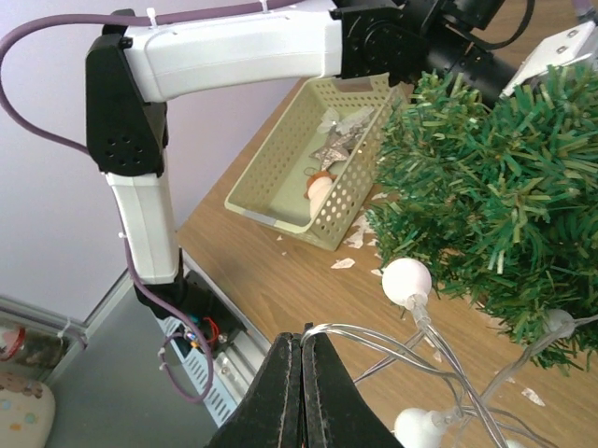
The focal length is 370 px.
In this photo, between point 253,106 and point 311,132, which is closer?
point 311,132

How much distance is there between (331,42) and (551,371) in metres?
0.356

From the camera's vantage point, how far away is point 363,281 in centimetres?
48.9

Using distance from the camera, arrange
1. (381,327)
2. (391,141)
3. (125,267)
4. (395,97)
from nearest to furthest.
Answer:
(391,141) < (381,327) < (395,97) < (125,267)

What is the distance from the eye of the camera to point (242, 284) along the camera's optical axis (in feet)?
2.023

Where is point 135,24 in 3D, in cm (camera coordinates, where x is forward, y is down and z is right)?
(31.1, -17.3, -14.1)

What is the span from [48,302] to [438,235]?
84.5 cm

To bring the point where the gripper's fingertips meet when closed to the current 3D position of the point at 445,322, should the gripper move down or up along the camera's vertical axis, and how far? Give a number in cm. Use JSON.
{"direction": "down", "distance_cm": 7.5}

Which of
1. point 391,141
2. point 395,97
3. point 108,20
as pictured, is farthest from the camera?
point 395,97

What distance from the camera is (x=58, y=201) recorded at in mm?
715

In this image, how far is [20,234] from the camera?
0.696 m

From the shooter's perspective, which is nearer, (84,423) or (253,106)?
(84,423)

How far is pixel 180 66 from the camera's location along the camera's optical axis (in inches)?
12.47

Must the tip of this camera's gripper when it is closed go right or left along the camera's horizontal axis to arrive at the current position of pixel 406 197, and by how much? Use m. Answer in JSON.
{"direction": "right", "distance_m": 0.064}

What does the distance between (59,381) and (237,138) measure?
669mm

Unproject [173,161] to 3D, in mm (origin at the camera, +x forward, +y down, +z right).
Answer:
(824, -144, -287)

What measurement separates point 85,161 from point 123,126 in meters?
0.463

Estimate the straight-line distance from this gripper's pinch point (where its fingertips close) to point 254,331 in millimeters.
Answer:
477

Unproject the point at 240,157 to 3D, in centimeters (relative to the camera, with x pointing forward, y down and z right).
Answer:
(84.0, -15.7, -13.8)

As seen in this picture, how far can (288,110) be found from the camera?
66.5 cm

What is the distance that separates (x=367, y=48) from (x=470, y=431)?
14.35 inches

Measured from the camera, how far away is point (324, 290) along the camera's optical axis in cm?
51.6

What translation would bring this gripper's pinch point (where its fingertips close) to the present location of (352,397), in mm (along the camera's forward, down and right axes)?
(-35, -4, 8)

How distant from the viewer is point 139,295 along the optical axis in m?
0.520

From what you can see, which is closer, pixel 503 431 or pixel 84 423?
pixel 503 431

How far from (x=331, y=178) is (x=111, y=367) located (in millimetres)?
550

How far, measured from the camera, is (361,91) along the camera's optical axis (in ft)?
2.038
